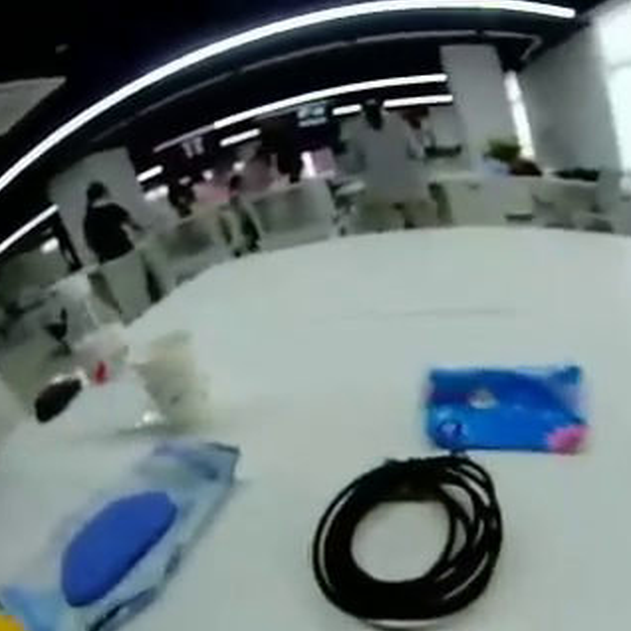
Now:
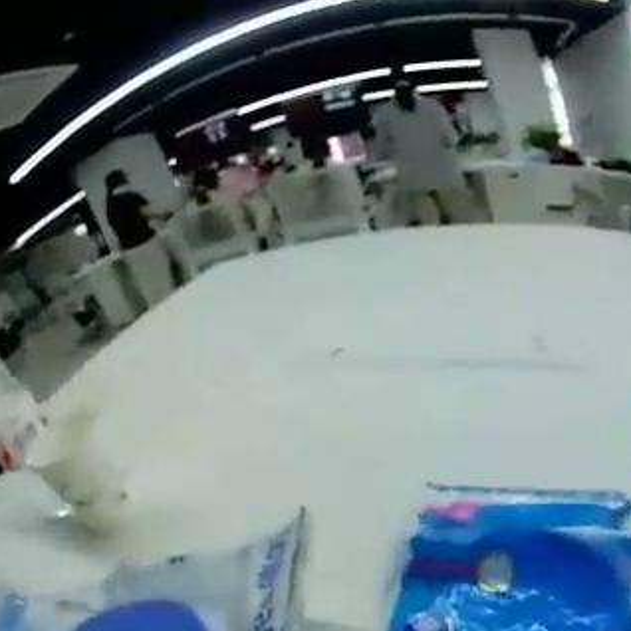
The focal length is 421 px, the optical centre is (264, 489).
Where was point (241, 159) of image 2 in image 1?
[209, 175]
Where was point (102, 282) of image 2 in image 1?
[79, 293]
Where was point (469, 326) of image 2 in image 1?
[441, 293]
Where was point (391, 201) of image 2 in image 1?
[360, 213]
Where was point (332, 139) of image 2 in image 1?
[305, 155]
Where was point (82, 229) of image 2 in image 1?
[52, 244]
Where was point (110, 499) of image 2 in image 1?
[196, 396]
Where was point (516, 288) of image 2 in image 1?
[475, 270]
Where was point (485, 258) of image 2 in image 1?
[450, 251]
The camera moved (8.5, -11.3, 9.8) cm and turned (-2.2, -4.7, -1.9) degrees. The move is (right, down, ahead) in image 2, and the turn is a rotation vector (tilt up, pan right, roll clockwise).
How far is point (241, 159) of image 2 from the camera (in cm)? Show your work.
In image 1: (209, 175)
Lens distortion: too large to triangulate
Estimated depth ≈ 238.6 cm
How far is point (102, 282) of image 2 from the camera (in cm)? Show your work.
In image 1: (79, 293)
Lens distortion: too large to triangulate
Estimated depth ≈ 321.7 cm
